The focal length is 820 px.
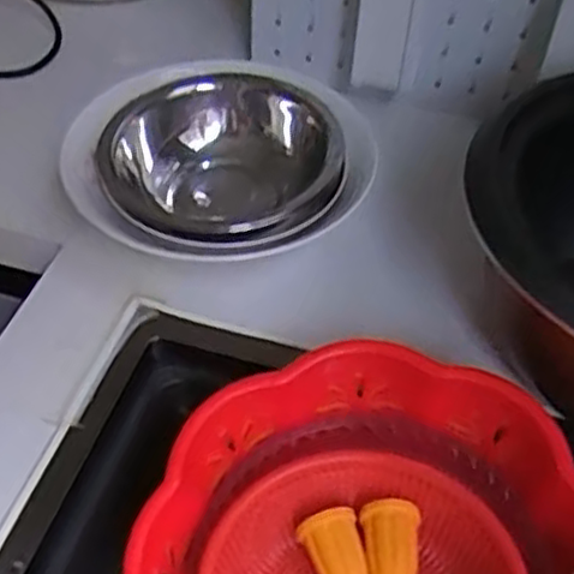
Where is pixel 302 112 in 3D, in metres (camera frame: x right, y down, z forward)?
(0.011, -0.129, 0.621)

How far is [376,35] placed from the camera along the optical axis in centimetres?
70.1

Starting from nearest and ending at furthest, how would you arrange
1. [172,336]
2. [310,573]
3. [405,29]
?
1. [310,573]
2. [172,336]
3. [405,29]

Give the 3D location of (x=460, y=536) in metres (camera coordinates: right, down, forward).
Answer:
(0.098, 0.141, 0.459)

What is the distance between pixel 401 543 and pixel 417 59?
44.3 centimetres

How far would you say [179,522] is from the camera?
0.463m

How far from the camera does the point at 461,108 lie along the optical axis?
0.760m

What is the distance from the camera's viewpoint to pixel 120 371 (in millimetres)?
553

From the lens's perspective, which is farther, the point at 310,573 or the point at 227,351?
the point at 227,351

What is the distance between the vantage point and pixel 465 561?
1.494 ft

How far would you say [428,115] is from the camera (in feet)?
2.510

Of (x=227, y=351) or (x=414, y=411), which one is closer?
(x=414, y=411)

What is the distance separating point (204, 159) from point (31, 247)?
0.502 feet

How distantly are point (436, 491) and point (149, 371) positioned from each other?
21.0 centimetres

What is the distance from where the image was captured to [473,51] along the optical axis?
2.361 ft

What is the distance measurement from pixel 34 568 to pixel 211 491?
0.109 meters

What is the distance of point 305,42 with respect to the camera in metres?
0.752

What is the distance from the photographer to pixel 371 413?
0.515 metres

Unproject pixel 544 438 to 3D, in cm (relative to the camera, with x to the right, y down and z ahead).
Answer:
(13.8, 8.3, 44.2)

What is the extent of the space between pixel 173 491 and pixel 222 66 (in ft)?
1.151

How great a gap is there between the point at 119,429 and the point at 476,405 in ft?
0.747

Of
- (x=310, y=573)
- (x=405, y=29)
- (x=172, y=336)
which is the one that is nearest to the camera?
(x=310, y=573)
